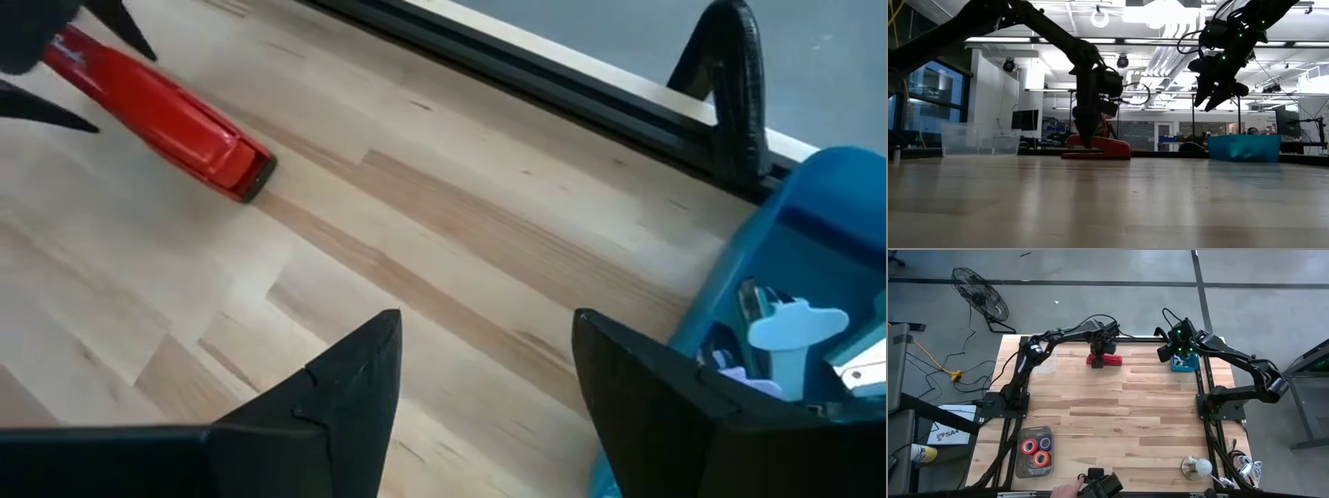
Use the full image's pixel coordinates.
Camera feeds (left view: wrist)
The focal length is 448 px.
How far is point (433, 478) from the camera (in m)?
0.233
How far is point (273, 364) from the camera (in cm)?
26.3
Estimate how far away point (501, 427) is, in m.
0.232
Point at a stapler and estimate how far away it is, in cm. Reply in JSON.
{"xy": [154, 112], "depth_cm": 26.0}
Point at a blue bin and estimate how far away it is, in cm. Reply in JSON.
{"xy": [775, 263], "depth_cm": 22.3}
